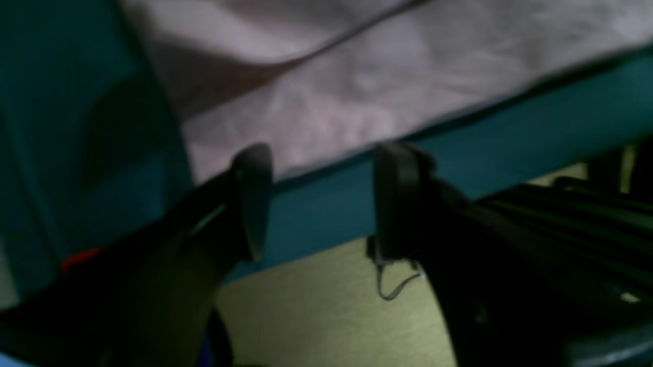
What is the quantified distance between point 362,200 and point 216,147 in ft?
0.298

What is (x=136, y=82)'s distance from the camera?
15.4cm

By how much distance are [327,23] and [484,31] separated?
90 mm

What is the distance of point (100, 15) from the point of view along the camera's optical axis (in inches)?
5.79

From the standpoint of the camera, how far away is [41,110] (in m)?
0.152

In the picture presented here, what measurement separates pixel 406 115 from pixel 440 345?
1194mm

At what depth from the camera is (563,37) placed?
0.522ft

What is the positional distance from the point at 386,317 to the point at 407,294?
0.118 meters

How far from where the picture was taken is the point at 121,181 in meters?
0.161

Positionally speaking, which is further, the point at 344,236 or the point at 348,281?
the point at 348,281

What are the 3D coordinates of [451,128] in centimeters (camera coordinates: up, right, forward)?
(3.6, 7.3, 16.8)

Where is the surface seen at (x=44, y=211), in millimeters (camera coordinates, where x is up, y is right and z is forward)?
(-15, -170, 161)

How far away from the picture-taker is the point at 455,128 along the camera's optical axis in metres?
0.169

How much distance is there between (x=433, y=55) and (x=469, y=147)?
59mm

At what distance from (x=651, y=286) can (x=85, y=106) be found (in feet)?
1.341

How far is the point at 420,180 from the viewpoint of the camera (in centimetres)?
8.3

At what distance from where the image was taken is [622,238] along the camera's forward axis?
0.225 meters

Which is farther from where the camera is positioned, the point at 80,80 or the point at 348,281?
the point at 348,281

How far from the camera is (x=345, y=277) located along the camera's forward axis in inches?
39.85

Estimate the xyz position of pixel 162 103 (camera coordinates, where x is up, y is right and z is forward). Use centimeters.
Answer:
(4.7, -9.6, 15.6)
